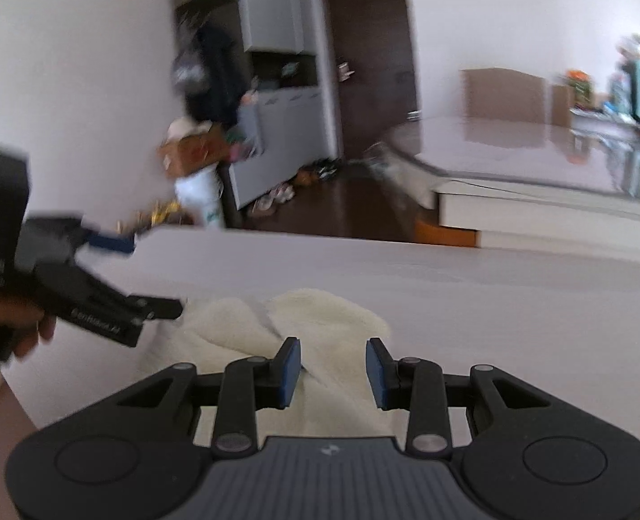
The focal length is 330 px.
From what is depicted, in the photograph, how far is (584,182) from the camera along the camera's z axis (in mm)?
293

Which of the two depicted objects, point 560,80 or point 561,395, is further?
point 560,80

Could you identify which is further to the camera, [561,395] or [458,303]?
[458,303]

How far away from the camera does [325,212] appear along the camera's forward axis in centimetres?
234.8

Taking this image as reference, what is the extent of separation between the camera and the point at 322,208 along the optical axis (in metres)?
2.405

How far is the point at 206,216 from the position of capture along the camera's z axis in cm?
205.6

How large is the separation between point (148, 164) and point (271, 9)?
5.301 feet

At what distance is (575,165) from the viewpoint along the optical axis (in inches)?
14.49

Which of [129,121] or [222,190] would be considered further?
[222,190]

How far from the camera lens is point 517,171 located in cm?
34.0

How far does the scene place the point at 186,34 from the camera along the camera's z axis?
1820mm

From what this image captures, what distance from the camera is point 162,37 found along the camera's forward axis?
170.0 centimetres

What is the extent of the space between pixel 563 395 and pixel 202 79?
244.4cm

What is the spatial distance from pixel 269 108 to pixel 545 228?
8.076 feet

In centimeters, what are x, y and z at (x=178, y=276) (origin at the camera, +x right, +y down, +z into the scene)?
(-18.2, 2.0, 40.4)

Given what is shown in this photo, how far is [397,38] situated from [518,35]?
5.894ft

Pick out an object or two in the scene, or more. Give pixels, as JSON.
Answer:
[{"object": "towel", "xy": [311, 323]}]

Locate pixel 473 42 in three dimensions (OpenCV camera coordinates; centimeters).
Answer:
(77.0, -112.2, 130.2)
